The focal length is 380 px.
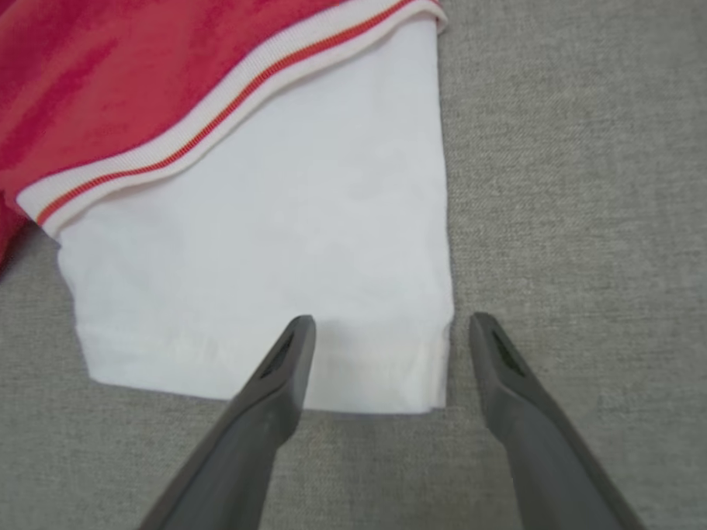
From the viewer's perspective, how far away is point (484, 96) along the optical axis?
0.367ft

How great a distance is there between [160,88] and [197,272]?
7.6cm

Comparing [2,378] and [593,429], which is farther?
[2,378]

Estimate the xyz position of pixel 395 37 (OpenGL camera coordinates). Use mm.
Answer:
(13, 73, -120)

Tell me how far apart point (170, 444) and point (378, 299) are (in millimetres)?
77

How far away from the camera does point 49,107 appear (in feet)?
0.548

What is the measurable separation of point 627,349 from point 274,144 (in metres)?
0.115

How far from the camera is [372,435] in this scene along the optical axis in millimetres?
100

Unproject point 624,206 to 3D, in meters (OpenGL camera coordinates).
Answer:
(0.070, 0.015, -0.092)

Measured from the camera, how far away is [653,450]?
0.079 metres

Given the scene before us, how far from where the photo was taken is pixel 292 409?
0.082m

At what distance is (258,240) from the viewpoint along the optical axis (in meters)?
0.120

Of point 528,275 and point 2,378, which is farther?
point 2,378

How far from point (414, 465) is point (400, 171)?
0.079 meters

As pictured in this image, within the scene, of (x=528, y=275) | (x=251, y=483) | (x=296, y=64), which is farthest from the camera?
(x=296, y=64)

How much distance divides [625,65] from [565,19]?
0.082 ft

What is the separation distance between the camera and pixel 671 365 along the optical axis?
81mm

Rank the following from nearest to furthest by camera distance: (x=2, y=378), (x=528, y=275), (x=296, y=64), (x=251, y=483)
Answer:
(x=251, y=483) → (x=528, y=275) → (x=296, y=64) → (x=2, y=378)

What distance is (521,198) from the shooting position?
101mm

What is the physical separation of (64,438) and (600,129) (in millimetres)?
195

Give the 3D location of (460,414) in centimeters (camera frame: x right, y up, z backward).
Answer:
(2.7, -3.8, -9.4)

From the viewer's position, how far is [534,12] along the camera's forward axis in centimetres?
11.5

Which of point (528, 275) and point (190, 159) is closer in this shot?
point (528, 275)
